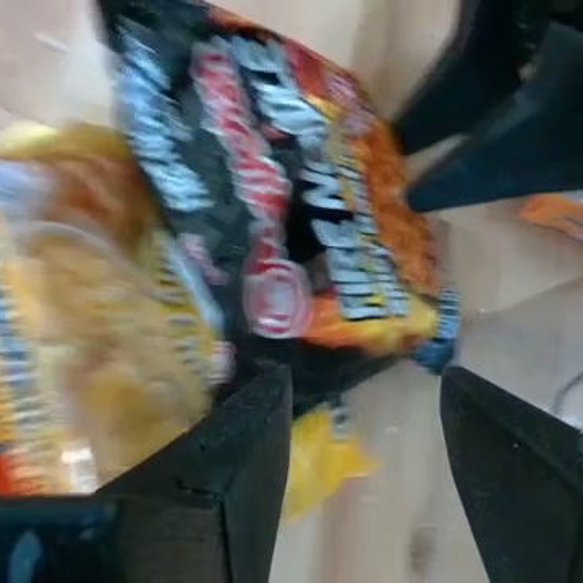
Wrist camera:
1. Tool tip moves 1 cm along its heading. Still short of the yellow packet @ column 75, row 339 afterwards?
Yes
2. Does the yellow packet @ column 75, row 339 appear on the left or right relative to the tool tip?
left
